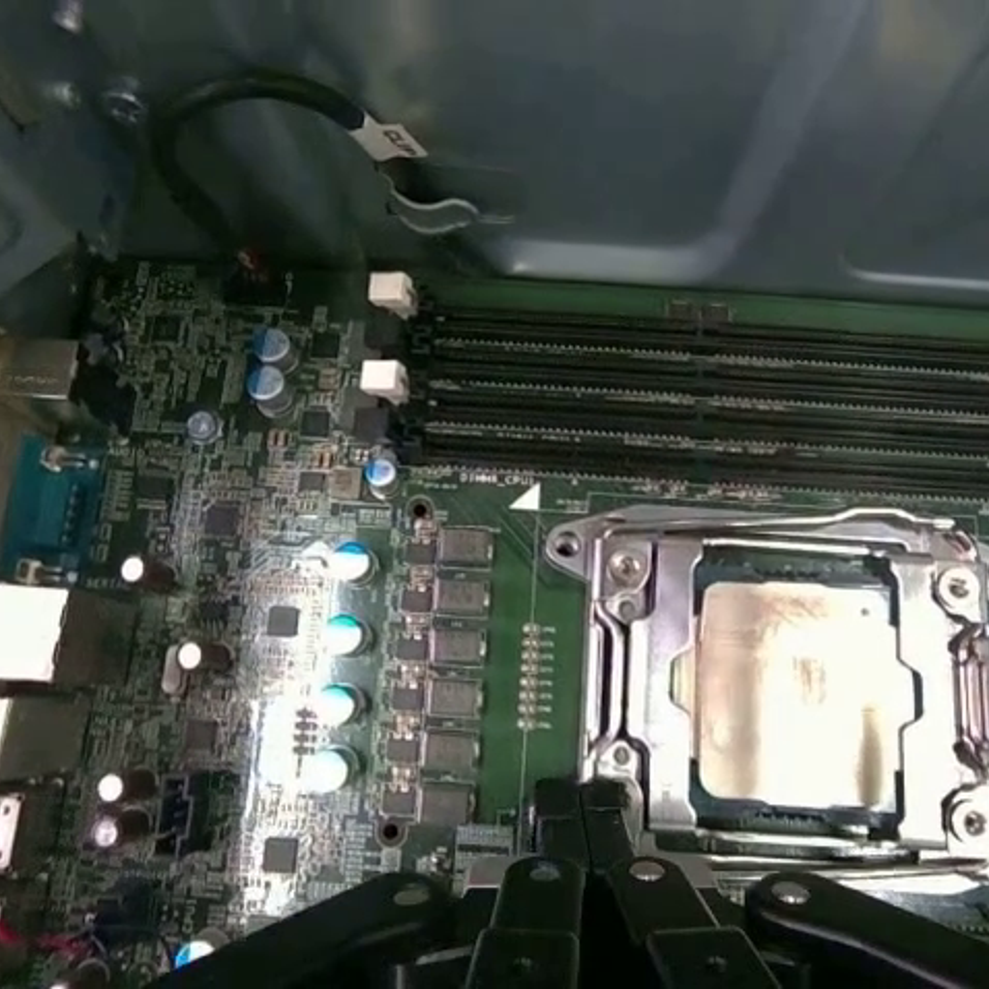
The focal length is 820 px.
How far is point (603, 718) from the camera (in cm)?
16.5
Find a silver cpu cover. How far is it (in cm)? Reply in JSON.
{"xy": [789, 669], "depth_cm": 16.4}
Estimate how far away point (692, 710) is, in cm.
16.3
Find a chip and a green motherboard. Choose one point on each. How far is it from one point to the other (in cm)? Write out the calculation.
Chip: pixel (462, 545), depth ≈ 17.4 cm
Green motherboard: pixel (454, 739), depth ≈ 16.5 cm
Gap across the image ≈ 3.9 cm
Depth gap = 17.4 - 16.5 = 0.9 cm
Distance = √(gap across the image² + depth gap²) = √(3.9² + 0.9²) = 4.0 cm
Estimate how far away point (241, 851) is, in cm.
16.2
